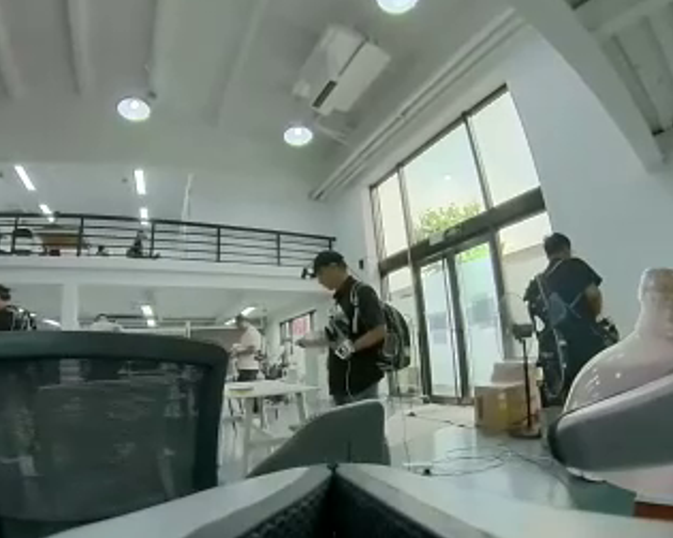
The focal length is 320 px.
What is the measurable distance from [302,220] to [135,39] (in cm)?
399.1

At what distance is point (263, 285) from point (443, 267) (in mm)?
2891

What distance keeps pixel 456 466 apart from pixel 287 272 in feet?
13.840

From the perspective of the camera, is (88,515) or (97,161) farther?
(97,161)

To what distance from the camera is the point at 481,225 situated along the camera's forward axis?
4199 mm

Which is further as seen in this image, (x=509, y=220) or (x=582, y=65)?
(x=509, y=220)

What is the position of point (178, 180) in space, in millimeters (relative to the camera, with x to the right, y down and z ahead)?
(-2611, -1534, 5041)

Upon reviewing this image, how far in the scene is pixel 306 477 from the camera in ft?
0.287

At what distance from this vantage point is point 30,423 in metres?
0.322

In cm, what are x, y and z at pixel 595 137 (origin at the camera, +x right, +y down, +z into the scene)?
(268.5, -144.4, 282.6)

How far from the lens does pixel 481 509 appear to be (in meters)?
0.065

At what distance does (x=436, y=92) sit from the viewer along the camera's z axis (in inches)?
168.55

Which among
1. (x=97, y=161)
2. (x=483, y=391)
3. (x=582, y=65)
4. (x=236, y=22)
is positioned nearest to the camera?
(x=582, y=65)

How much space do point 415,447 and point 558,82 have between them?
423.5 centimetres

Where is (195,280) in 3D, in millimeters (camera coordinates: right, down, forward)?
(-2194, 151, 4776)

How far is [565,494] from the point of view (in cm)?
133.9

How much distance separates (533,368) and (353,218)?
4.063 metres

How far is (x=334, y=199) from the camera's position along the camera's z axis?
6574 millimetres

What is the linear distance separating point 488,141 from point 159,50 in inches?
179.46

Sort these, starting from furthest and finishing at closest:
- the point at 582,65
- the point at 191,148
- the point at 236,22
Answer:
the point at 191,148 → the point at 236,22 → the point at 582,65

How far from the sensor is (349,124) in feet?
18.180

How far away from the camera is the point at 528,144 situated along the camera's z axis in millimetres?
3474

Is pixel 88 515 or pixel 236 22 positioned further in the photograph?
pixel 236 22
